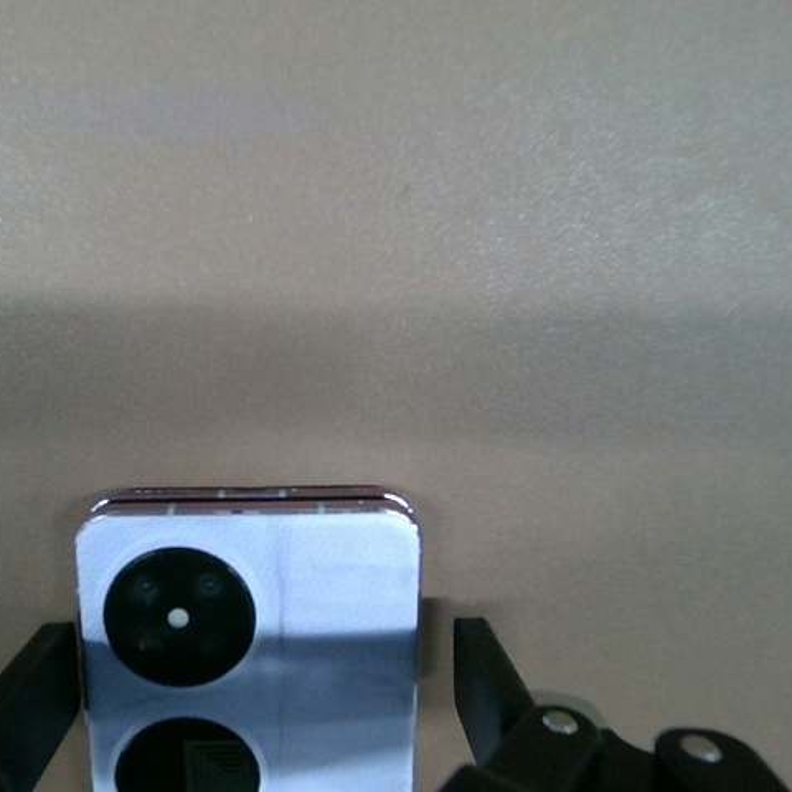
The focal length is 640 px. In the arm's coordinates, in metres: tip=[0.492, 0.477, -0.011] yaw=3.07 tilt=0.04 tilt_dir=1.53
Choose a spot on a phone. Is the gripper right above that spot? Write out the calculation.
Phone: at (246, 636)
Spot straight below the gripper: (267, 631)
Error right in the image ≈ -0.002 m
Error up in the image ≈ 0.016 m
Image right, in the arm's axes = (cos(yaw), sin(yaw)) = (cos(3.07), sin(3.07)) = (-0.997, 0.072)
Image up, in the arm's axes = (-sin(yaw), cos(yaw)) = (-0.072, -0.997)
Move = error right × image right + error up × image up = -0.002 × (-0.997, 0.072) + 0.016 × (-0.072, -0.997) = (0.001, -0.016) m
Target = tip + move = (0.492, 0.477) + (0.001, -0.016) = (0.493, 0.461) m
Length of the move = √(0.001² + (-0.016)²) = 0.016 m
Lined up (within 0.02 m)? 0.016 < 0.02, so yes
